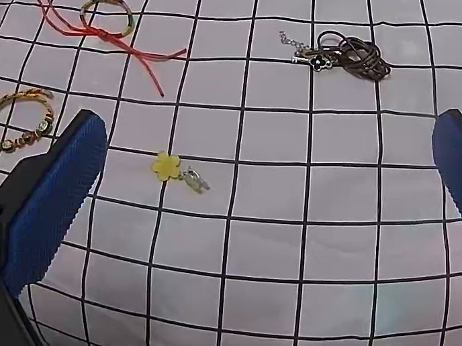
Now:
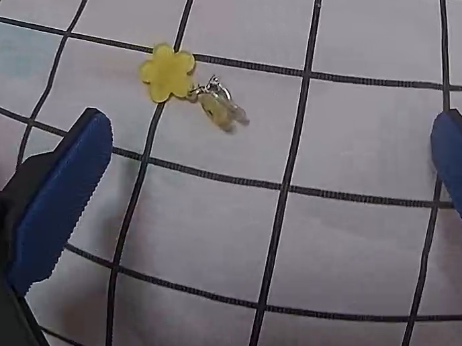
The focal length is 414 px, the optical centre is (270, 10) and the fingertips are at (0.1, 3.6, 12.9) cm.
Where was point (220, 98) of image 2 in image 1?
[194, 177]
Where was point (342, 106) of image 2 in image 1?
[255, 177]
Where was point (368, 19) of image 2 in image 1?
[268, 130]
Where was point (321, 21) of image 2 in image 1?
[243, 133]
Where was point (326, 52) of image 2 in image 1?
[245, 149]
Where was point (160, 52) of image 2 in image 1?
[161, 155]
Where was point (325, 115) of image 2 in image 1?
[248, 182]
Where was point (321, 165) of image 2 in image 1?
[248, 206]
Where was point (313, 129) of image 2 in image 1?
[241, 189]
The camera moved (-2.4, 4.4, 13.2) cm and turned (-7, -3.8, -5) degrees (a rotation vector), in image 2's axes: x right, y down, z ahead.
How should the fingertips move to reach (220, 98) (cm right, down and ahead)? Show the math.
Match in image 1: (194, 177)
Lens distortion: too large to triangulate
Depth by eye ≈ 13.3 cm
Right of the camera = (x - centre x) * depth / focal length = (220 - 270) * 13.3 / 414 = -1.6 cm
Down from the camera = (y - centre y) * depth / focal length = (98 - 10) * 13.3 / 414 = 2.8 cm
Offset = (right, down, depth) - fingertips = (-1.6, 2.8, 13.3) - (0.1, 3.6, 12.9) = (-1.7, -0.8, 0.4) cm
Between the fingers? maybe
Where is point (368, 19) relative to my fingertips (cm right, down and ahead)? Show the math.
Match in image 1: (268, 130)
Lens distortion: small
Without the rotation = (268, 130) rotated by (7, 3.8, 5) degrees = (287, 78)
Shift in x = 287 - 368 = -81 px
Pixels from centre = 287 - 270 = 17 px
Depth = (focal length * move right - pixels from centre * move ahead) / shift = (414 * (-2.4) - 17 * 13.2) / (-81) = (-993.6 - 224.4) / (-81) = -1218 / (-81) = 15.0 cm
Right of the camera = (x - centre x) * depth / focal length = (368 - 270) * 15.0 / 414 = 3.6 cm
Down from the camera = (y - centre y) * depth / focal length = (19 - 10) * 15.0 / 414 = 0.3 cm
Offset = (right, down, depth) - fingertips = (3.6, 0.3, 15.0) - (0.1, 3.6, 12.9) = (3.5, -3.3, 2.1) cm
Between the fingers? no
